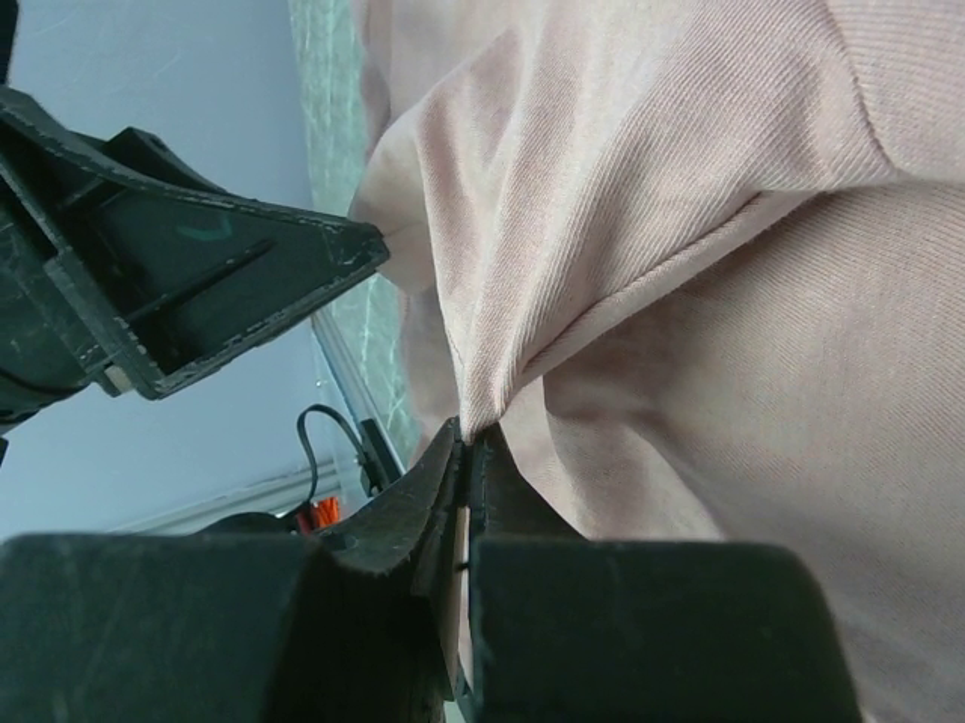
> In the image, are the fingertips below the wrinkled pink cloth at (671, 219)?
yes
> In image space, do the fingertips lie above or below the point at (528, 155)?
below
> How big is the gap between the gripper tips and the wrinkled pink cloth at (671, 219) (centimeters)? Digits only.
7.5
